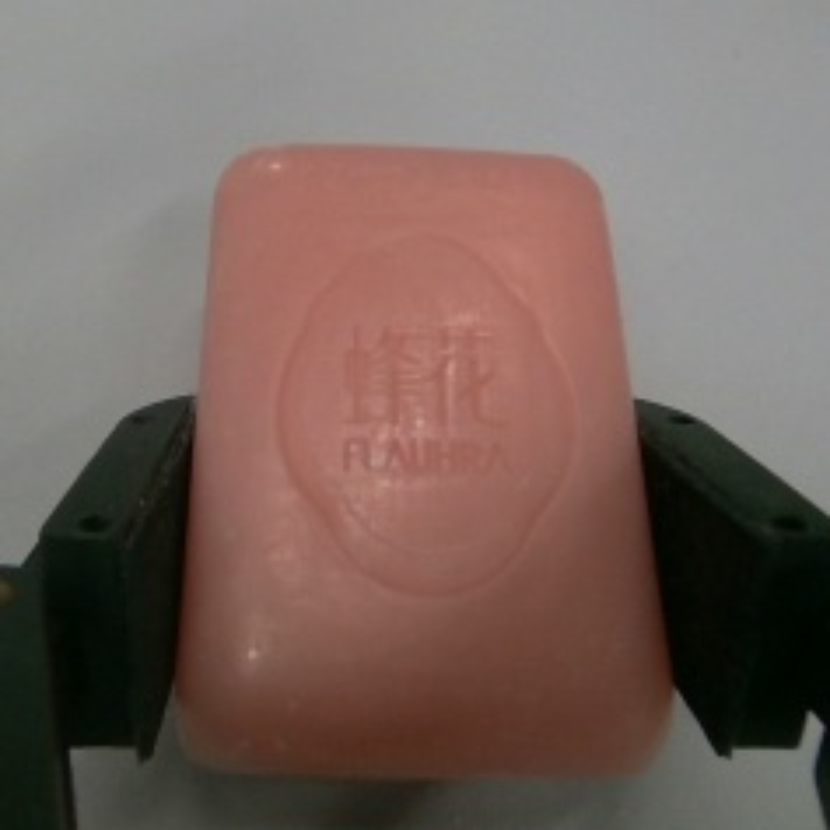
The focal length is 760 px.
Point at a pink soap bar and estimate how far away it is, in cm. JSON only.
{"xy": [422, 632], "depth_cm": 6.8}
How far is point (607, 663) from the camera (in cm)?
6.9
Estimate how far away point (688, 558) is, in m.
0.07
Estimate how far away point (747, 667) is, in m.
0.07
